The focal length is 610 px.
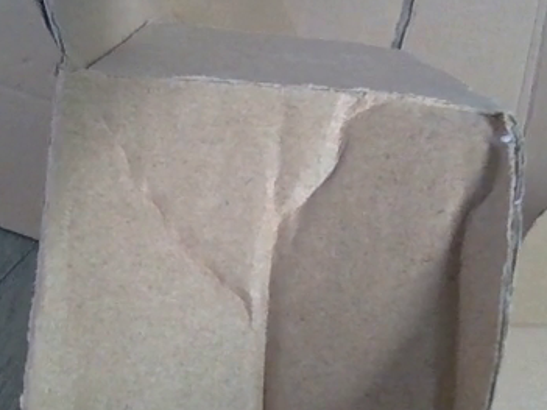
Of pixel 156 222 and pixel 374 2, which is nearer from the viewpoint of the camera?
pixel 156 222

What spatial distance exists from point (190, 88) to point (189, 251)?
19 millimetres

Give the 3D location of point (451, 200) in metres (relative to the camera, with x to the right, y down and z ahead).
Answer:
(0.020, 0.000, 0.071)

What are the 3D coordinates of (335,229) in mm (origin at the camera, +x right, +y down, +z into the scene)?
(7, 3, 70)

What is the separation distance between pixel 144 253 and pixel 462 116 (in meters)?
0.040

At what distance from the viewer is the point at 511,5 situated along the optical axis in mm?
319

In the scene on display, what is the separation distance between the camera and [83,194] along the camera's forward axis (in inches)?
2.66

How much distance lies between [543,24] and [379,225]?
0.289 meters

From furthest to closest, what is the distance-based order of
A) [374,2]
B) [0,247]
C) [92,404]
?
[374,2] → [0,247] → [92,404]

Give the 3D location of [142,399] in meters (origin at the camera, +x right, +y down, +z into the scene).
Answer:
(-0.014, 0.021, 0.065)

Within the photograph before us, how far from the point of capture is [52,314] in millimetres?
65

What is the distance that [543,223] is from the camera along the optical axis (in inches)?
10.48

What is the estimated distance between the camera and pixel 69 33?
81mm

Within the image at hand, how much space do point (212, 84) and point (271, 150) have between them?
1.0 centimetres

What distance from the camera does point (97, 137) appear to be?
0.069 metres

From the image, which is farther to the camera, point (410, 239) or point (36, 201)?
point (36, 201)

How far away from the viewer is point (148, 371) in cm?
6.5

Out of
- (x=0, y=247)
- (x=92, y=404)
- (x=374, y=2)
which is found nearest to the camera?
(x=92, y=404)

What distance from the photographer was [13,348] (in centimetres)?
22.7

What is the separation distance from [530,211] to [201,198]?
0.239m

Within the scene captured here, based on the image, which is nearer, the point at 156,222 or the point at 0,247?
the point at 156,222

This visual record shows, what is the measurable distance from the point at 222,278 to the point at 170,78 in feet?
0.079

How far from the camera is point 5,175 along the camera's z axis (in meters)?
0.250
